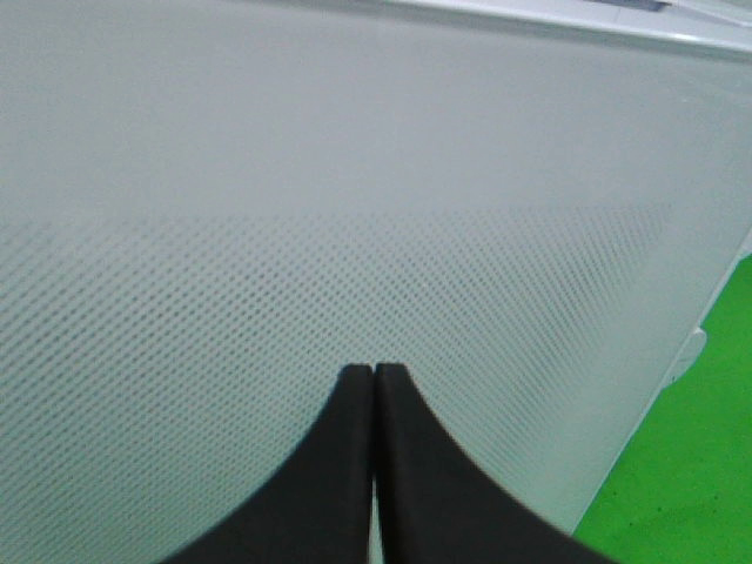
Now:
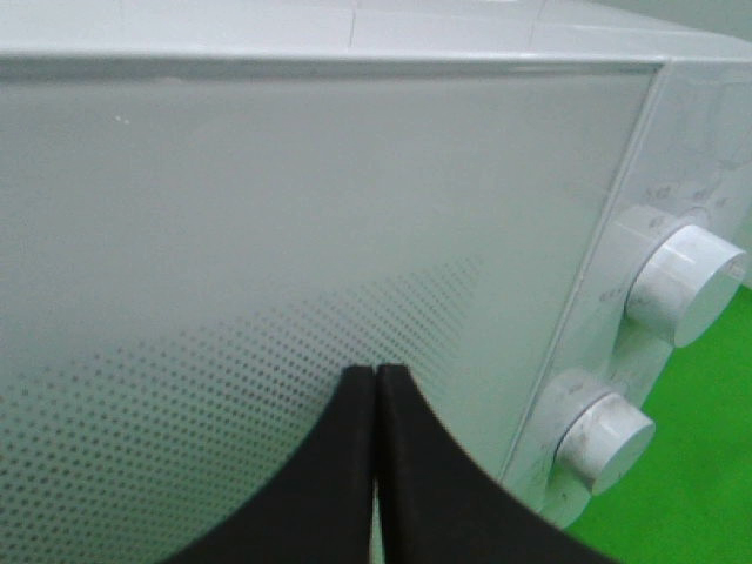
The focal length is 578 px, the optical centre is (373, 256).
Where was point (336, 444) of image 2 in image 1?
on the gripper
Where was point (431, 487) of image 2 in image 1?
on the gripper
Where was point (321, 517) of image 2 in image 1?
on the gripper
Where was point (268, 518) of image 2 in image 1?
on the gripper
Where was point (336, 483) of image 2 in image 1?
on the gripper
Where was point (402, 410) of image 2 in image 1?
on the gripper
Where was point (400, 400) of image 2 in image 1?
on the gripper
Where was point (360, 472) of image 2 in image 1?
on the gripper
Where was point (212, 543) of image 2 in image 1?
on the gripper
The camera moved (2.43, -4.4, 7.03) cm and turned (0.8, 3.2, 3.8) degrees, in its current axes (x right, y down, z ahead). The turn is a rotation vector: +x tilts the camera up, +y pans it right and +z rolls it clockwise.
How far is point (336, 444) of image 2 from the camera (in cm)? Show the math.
Match in image 1: it moves with the camera, so can't triangulate
Depth ≈ 8.5 cm
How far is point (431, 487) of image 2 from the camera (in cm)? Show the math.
Match in image 1: it moves with the camera, so can't triangulate
Depth ≈ 7.4 cm
